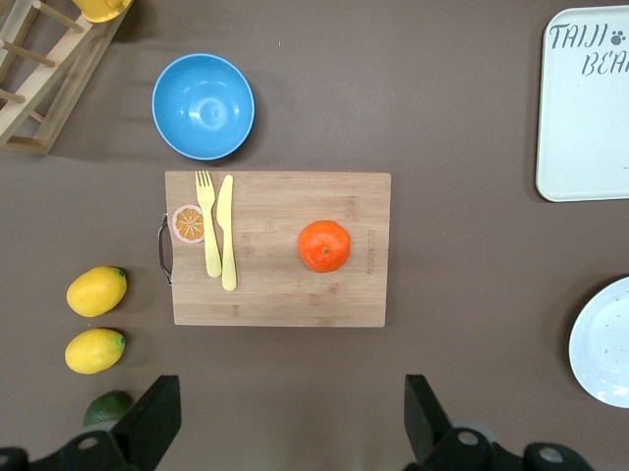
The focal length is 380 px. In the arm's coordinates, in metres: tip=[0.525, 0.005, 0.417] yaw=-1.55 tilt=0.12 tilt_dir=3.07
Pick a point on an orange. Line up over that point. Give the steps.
Orange: at (324, 242)
Going straight down, the gripper lands at: (313, 229)
Error right in the image ≈ 0.016 m
Error up in the image ≈ -0.016 m
Image right, in the arm's axes = (cos(yaw), sin(yaw)) = (cos(-1.55), sin(-1.55)) = (0.021, -1.000)
Image up, in the arm's axes = (-sin(yaw), cos(yaw)) = (1.000, 0.021)
Move = error right * image right + error up * image up = 0.016 * (0.021, -1.000) + (-0.016) * (1.000, 0.021) = (-0.016, -0.016) m
New position = tip + move = (0.525, 0.005) + (-0.016, -0.016) = (0.509, -0.011) m
Distance to move = sqrt((-0.016)^2 + (-0.016)^2) = 0.023 m
Lined up to begin with (within 0.02 m)? 0.023 >= 0.02, so no
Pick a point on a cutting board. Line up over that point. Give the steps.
Cutting board: at (278, 293)
Going straight down, the gripper lands at: (313, 229)
Error right in the image ≈ -0.056 m
Error up in the image ≈ -0.107 m
Image right, in the arm's axes = (cos(yaw), sin(yaw)) = (cos(-1.55), sin(-1.55)) = (0.021, -1.000)
Image up, in the arm's axes = (-sin(yaw), cos(yaw)) = (1.000, 0.021)
Move = error right * image right + error up * image up = -0.056 * (0.021, -1.000) + (-0.107) * (1.000, 0.021) = (-0.108, 0.054) m
New position = tip + move = (0.525, 0.005) + (-0.108, 0.054) = (0.417, 0.059) m
Distance to move = sqrt((-0.108)^2 + 0.054^2) = 0.121 m
Lined up to begin with (within 0.02 m)? 0.121 >= 0.02, so no
